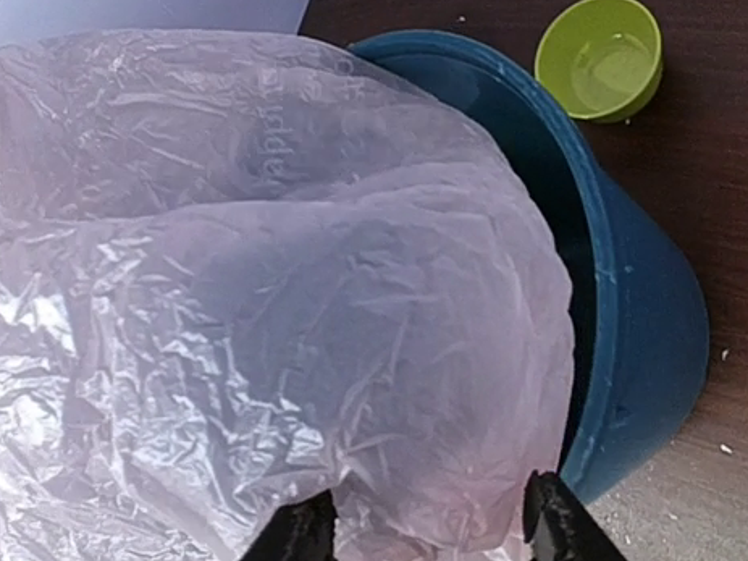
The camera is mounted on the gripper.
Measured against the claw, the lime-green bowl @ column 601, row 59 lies right.
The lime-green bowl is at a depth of 45.5 centimeters.
